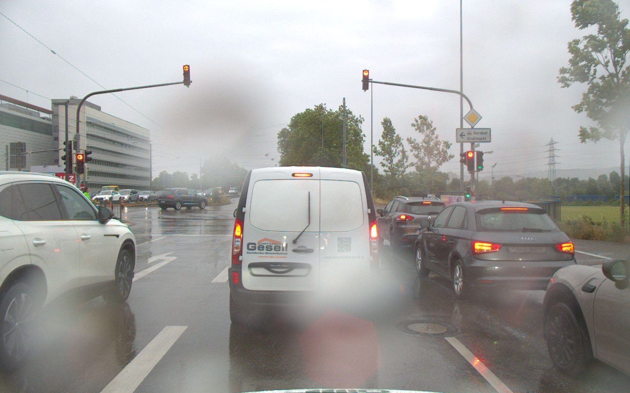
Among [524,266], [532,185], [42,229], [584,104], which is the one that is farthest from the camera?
[532,185]

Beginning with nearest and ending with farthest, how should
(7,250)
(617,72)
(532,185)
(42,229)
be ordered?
1. (7,250)
2. (42,229)
3. (617,72)
4. (532,185)

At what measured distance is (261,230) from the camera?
18.9 ft

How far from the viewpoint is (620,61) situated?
56.6 feet

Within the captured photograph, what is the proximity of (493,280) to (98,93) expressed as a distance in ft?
66.3

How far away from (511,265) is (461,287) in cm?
85

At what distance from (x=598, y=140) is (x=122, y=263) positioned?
1631 cm

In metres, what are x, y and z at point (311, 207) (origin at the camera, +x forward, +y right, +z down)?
(5.74, -0.09, 0.14)

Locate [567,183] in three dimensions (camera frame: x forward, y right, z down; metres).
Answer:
(22.19, 10.34, -0.38)

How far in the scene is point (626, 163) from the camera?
1670 cm

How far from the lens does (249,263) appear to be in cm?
573

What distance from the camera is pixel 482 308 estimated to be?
7320 mm

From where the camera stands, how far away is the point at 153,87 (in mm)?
22838

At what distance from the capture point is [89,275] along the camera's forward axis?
5.83m

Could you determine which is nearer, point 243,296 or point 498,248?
point 243,296

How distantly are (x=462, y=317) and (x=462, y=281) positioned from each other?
54cm

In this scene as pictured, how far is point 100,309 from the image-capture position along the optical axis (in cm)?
664

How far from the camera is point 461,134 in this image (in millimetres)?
23142

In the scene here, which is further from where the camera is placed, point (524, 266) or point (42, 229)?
point (524, 266)

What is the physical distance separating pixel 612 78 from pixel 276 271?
15.5 m

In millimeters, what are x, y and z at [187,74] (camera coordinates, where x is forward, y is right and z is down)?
(22517, -5647, -4812)

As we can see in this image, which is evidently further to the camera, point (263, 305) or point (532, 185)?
point (532, 185)

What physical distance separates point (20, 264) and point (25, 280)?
13 cm
